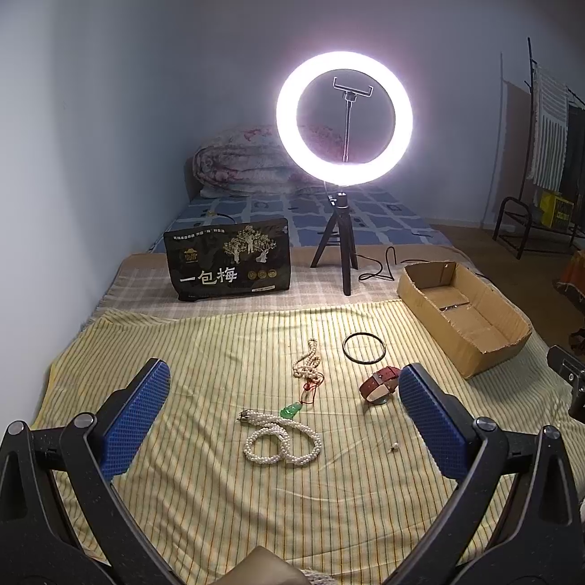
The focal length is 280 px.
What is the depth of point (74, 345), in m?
0.394
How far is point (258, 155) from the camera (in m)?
1.143
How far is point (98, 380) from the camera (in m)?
0.350
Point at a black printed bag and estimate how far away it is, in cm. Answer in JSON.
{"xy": [230, 261], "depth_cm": 52.2}
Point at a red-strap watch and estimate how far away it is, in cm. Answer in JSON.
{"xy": [380, 383], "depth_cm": 31.0}
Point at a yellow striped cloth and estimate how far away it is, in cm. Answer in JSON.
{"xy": [198, 495], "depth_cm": 23.1}
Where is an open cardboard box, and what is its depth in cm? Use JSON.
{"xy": [496, 342], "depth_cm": 39.4}
